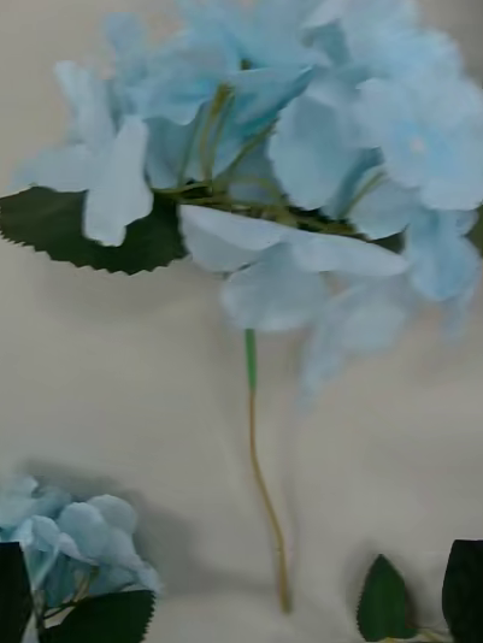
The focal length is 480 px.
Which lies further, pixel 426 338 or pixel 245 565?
pixel 245 565

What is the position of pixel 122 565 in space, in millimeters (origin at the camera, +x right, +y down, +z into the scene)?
(-65, 134, 256)

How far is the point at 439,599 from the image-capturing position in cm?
25.3

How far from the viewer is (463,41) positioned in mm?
181

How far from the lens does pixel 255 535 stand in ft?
0.886

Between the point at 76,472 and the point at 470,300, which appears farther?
the point at 76,472

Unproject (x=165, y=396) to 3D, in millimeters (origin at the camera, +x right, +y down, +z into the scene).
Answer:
(-41, 41, 258)

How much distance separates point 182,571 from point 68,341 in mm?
159

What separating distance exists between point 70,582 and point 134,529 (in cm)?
4.6

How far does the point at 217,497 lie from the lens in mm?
269

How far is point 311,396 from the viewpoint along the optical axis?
23.8 centimetres

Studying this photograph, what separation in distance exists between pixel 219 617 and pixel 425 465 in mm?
167

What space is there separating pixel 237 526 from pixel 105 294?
15.2 cm

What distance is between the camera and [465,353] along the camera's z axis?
215mm

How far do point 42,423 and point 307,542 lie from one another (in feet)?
0.559

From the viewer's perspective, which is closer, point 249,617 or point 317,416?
point 317,416

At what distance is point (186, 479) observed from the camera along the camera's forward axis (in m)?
0.270

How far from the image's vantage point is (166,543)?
288 mm

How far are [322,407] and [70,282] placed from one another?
0.147 m

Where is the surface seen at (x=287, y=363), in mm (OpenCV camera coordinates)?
(22, 21, 236)

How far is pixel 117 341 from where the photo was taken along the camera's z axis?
0.835ft
